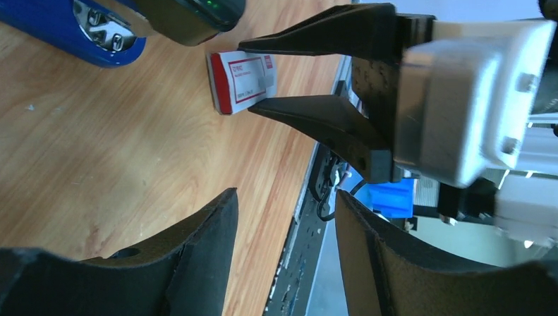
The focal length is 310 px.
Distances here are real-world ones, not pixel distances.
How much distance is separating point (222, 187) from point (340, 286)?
43.9 centimetres

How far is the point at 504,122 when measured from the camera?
0.081 meters

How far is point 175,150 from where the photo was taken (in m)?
0.176

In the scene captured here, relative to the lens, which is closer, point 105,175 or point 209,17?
point 209,17

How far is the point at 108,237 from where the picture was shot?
14.1 centimetres

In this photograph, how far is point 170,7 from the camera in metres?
0.090

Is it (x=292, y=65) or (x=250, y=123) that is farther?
(x=292, y=65)

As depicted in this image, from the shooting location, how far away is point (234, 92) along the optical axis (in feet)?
0.657

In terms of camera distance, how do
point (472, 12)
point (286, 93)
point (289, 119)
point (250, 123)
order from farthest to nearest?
point (472, 12)
point (286, 93)
point (250, 123)
point (289, 119)

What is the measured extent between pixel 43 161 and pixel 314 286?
37.7cm

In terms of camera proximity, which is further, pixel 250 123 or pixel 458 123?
pixel 250 123

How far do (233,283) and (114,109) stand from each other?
0.162 m

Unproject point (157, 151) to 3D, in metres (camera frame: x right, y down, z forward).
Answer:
(-0.064, -0.004, 0.163)

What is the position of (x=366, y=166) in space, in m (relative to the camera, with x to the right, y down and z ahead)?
(0.047, 0.005, 0.162)

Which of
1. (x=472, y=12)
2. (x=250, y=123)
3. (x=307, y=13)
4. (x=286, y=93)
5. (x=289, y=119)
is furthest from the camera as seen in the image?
(x=472, y=12)

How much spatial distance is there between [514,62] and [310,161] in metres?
0.313

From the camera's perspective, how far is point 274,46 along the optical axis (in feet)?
0.625

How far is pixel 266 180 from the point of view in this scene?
28.2cm

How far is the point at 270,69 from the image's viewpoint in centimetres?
23.9

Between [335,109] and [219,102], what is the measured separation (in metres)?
0.077

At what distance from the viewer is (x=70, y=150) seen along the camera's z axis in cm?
12.3

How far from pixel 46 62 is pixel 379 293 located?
0.136 m

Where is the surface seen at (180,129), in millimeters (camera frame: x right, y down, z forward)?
(-57, -17, 178)
